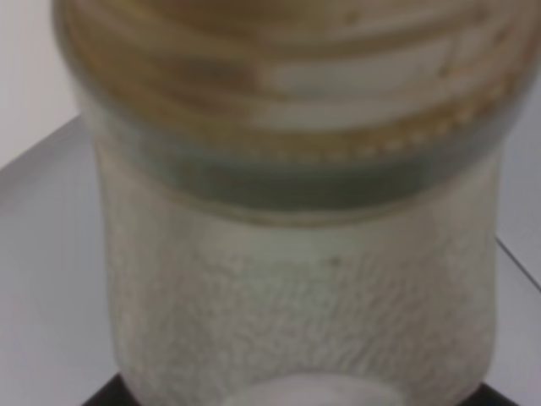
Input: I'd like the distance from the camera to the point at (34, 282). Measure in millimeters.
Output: That's 373 millimeters.
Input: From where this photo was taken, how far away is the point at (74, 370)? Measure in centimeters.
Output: Depth: 36.6 centimeters.
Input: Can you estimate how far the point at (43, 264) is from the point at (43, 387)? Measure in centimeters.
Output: 8.7 centimeters or so.
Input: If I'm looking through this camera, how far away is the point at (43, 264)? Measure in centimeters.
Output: 36.0 centimeters or so.
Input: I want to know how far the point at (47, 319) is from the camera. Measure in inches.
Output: The camera is 15.0 inches from the point at (47, 319).
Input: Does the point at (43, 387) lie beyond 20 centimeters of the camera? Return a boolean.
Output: true
